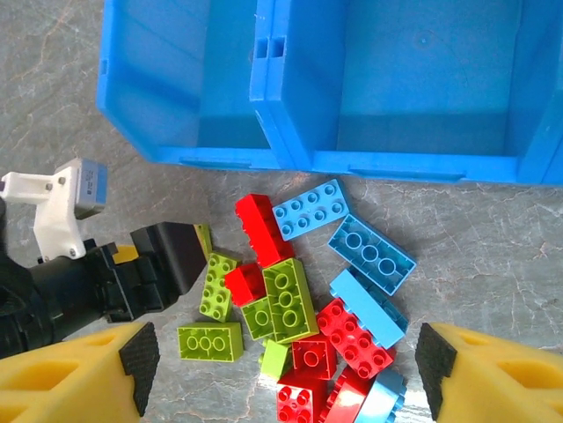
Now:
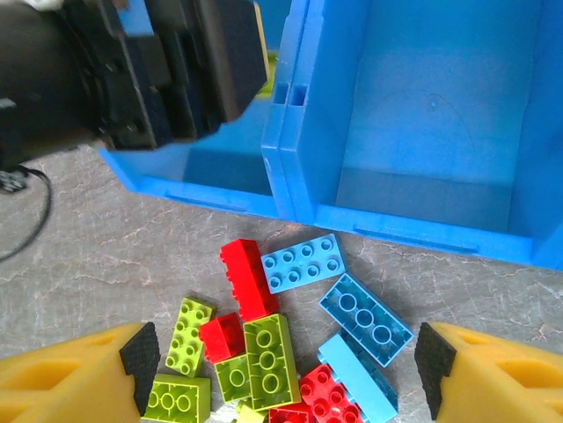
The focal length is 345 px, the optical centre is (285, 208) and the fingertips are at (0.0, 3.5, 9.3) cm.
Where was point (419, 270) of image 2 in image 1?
[420, 205]
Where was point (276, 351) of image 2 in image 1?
[293, 291]
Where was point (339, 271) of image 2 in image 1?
[343, 213]
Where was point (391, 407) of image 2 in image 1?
[398, 330]
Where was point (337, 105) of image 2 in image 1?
[324, 54]
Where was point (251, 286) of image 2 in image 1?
[265, 236]
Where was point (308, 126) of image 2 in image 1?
[291, 75]
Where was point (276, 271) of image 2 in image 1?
[287, 220]
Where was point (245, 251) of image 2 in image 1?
[257, 205]
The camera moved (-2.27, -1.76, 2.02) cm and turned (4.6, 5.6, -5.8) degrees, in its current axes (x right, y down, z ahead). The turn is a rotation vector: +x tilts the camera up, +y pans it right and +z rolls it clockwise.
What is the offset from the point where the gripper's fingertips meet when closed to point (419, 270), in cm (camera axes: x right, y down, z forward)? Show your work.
Same point in image 1: (420, 205)
Lens distortion: small
Without the rotation = (420, 205) rotated by (-4.6, -5.6, 5.8) degrees = (381, 244)
Disparity in x = 381 − 419 = -38 px
Pixels from centre = 381 − 285 = 96 px
Depth = (focal length × move right − pixels from centre × move ahead) ÷ disparity = (345 × (-2.27) − 96 × 2.02) ÷ (-38) = (-783.15 − 193.92) ÷ (-38) = -977.07 ÷ (-38) = 25.7 cm
Right of the camera = (x − centre x) × depth ÷ focal length = (419 − 285) × 25.7 ÷ 345 = 10.0 cm
Down from the camera = (y − centre y) × depth ÷ focal length = (270 − 208) × 25.7 ÷ 345 = 4.6 cm
From the fingertips = (right, down, depth) − fingertips = (10.0, 4.6, 25.7) − (0.0, 3.5, 9.3) = (10.0, 1.1, 16.4) cm
Between the fingers? no
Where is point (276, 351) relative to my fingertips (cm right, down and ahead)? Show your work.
Same point in image 1: (293, 291)
Lens distortion: small
Without the rotation = (293, 291) rotated by (-4.6, -5.6, 5.8) degrees = (249, 320)
Disparity in y = 320 − 351 = -31 px
Pixels from centre = 320 − 208 = 112 px
Depth = (focal length × move down − pixels from centre × move ahead) ÷ disparity = (345 × (-1.76) − 112 × 2.02) ÷ (-31) = (-607.2 − 226.24) ÷ (-31) = -833.44 ÷ (-31) = 26.9 cm
Right of the camera = (x − centre x) × depth ÷ focal length = (276 − 285) × 26.9 ÷ 345 = -0.7 cm
Down from the camera = (y − centre y) × depth ÷ focal length = (351 − 208) × 26.9 ÷ 345 = 11.1 cm
From the fingertips = (right, down, depth) − fingertips = (-0.7, 11.1, 26.9) − (0.0, 3.5, 9.3) = (-0.7, 7.6, 17.6) cm
Between the fingers? no
